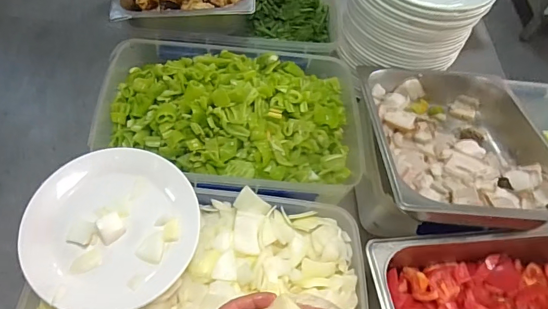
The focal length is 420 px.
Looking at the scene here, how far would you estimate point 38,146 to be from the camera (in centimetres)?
200.1

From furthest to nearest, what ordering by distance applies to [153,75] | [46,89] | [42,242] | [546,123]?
1. [46,89]
2. [546,123]
3. [153,75]
4. [42,242]

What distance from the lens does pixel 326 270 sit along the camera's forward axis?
598 mm

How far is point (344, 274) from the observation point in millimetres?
597

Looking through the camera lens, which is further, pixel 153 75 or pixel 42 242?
pixel 153 75

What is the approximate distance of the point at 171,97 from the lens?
2.281 feet

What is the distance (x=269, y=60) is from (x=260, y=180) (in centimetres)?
25.2

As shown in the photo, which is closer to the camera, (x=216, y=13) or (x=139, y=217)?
(x=139, y=217)

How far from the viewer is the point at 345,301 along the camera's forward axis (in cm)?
56.1

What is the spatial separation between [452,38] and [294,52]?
286mm

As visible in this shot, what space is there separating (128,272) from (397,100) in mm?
551

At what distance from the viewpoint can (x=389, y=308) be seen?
0.56 metres

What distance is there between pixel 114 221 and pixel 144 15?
0.42 metres

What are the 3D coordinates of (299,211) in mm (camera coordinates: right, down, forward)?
(36, 86, 641)

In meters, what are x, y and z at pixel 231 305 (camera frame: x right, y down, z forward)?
(-0.045, 0.154, 0.424)

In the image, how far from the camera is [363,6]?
2.602ft

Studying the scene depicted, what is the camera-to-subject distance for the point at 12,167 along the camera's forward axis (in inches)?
76.89

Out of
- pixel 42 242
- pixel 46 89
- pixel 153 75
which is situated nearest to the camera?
pixel 42 242

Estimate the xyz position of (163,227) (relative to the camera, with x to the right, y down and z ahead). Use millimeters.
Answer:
(-150, 99, 549)

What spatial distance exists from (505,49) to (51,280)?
2.74 meters

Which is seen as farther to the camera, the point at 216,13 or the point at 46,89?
the point at 46,89

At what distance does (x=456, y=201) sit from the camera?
612 mm

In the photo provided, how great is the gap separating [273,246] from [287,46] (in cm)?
41.1
